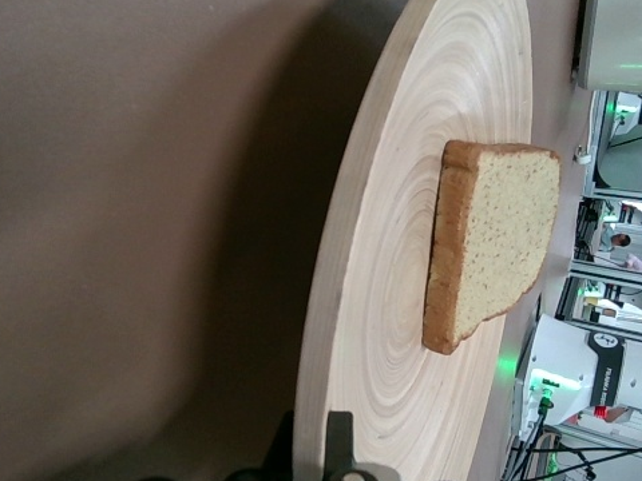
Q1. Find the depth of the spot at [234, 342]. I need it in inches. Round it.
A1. The spot at [234, 342] sits about 7 in away.

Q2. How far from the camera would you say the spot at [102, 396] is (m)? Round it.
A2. Looks like 0.13 m.

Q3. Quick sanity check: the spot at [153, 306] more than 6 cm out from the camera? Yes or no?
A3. Yes.

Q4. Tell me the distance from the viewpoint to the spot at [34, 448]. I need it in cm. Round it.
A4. 12 cm, roughly.

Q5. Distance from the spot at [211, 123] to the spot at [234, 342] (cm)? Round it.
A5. About 7 cm, straight-line.

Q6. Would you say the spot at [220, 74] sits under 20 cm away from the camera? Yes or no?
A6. Yes.

